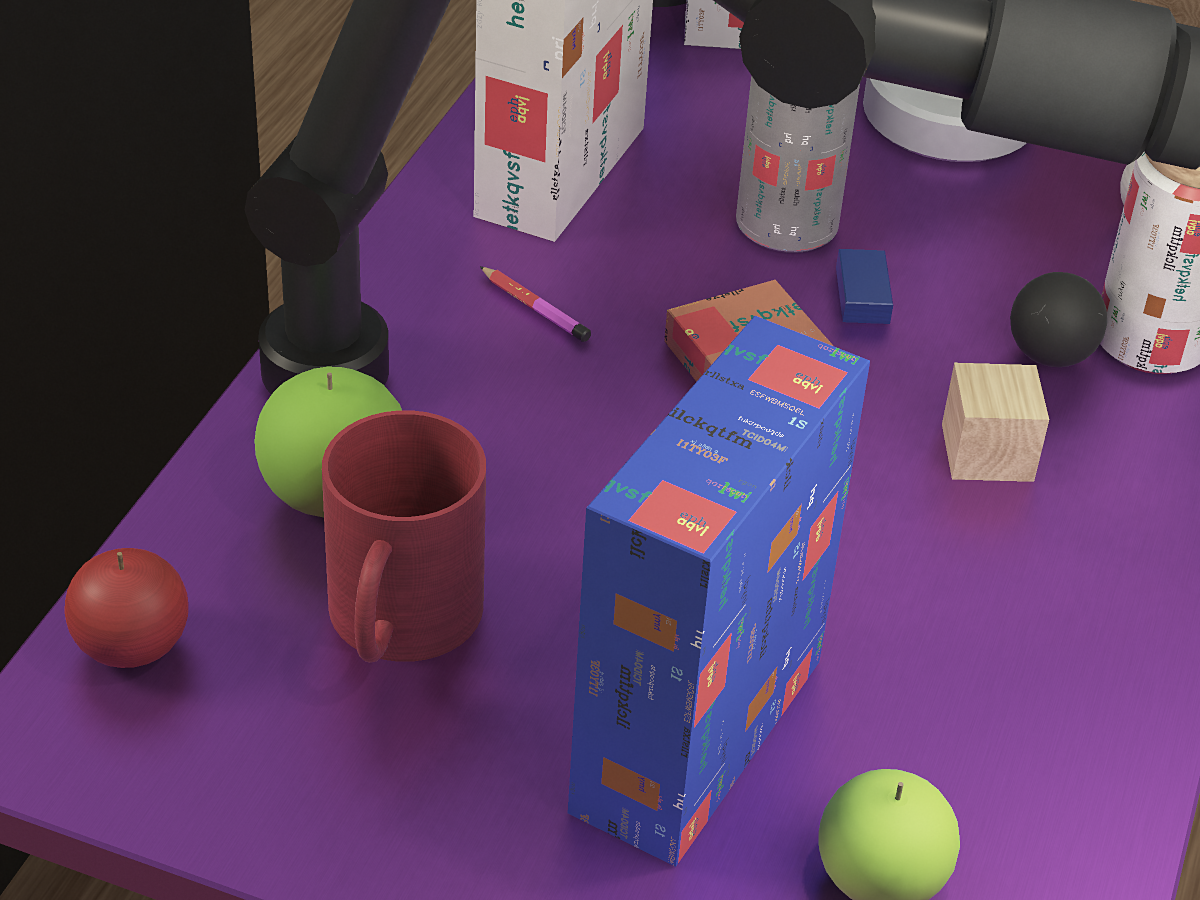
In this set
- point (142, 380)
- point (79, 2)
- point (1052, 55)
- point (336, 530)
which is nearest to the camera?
point (1052, 55)

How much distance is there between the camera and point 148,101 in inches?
69.75

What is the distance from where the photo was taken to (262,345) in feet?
4.167

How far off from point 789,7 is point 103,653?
461 millimetres

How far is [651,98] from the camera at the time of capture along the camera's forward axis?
153.6cm

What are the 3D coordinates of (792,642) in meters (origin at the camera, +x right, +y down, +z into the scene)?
(0.094, 0.094, 1.086)

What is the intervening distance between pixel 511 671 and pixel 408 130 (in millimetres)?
1753

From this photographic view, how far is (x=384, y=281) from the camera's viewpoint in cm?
137.1

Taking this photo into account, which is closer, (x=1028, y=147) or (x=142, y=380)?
(x=1028, y=147)

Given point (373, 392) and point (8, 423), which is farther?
point (8, 423)

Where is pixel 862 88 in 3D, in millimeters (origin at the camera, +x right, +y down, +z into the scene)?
(183, -252, 1558)

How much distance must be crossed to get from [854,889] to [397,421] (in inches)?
12.92

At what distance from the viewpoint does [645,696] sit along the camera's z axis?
98.8cm

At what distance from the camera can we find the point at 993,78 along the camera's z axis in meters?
0.941

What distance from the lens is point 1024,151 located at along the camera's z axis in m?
1.509

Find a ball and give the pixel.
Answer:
(1058, 319)

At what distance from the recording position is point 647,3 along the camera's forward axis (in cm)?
143.2

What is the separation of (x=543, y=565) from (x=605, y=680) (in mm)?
206
